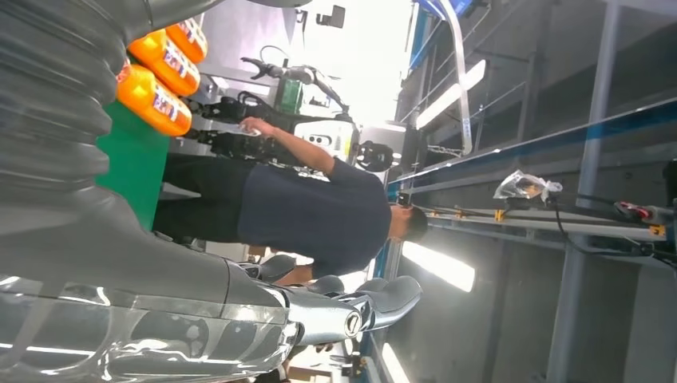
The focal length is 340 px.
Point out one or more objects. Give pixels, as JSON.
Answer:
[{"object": "dark tee", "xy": [311, 215]}]

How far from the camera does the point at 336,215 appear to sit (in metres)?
0.87

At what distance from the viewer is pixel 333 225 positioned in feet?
2.85
